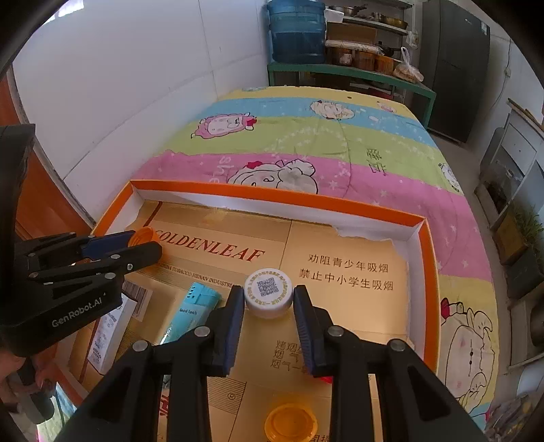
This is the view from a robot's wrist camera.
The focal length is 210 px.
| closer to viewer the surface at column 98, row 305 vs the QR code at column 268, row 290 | surface at column 98, row 305 |
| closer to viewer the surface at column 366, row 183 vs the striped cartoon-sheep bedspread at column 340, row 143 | surface at column 366, row 183 |
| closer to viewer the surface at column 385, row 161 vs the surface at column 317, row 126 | surface at column 385, row 161 |
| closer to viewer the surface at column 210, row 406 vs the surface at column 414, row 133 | surface at column 210, row 406 |
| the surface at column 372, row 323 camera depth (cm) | 12.3 |
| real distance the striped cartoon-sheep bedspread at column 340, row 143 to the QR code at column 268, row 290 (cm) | 23.7 |
